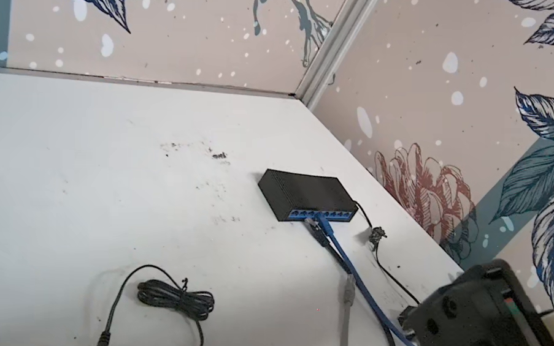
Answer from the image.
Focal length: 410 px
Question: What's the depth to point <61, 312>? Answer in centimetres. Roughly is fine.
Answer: 31cm

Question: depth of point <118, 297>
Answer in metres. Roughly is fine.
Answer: 0.34m

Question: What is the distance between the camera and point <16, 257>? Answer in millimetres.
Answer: 331mm

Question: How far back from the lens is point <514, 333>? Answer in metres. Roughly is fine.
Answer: 0.13m

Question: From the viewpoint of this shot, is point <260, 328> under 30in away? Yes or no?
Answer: Yes

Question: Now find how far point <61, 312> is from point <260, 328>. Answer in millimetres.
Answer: 165mm

